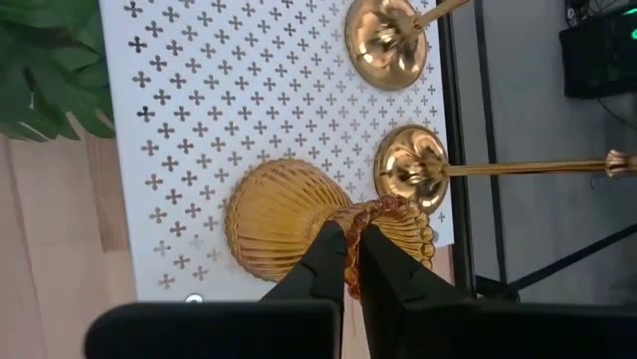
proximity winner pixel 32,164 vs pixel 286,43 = Pixel 286,43
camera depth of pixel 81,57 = 14.9cm
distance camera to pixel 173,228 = 14.2cm
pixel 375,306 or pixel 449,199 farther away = Pixel 449,199
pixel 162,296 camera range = 13.7cm
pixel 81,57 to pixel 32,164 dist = 12.9cm
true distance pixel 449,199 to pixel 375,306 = 18.4cm
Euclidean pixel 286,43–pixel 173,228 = 10.4cm
